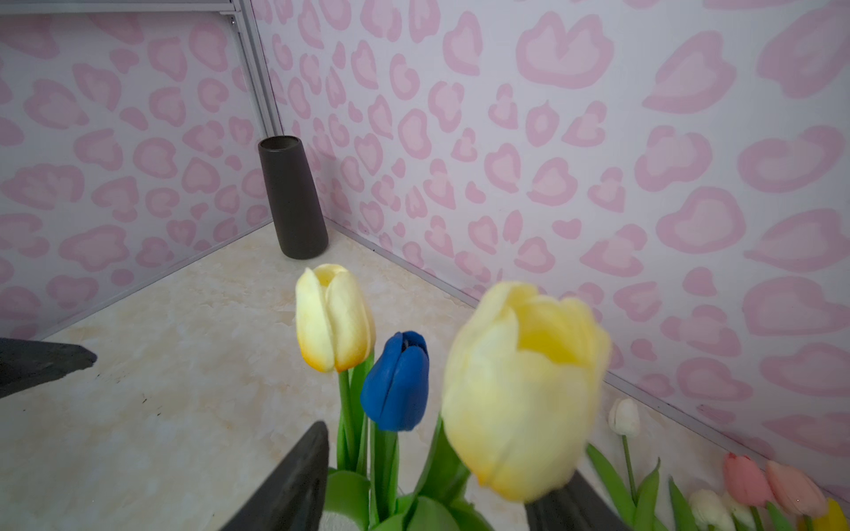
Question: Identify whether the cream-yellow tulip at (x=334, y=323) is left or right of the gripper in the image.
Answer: left

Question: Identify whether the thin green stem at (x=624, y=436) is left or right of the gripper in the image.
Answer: right

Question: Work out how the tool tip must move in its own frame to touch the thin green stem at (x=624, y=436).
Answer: 10.5 inches to the right, 10.7 inches down, 7.4 inches forward.

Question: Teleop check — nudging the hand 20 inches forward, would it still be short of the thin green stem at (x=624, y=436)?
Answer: Nope.

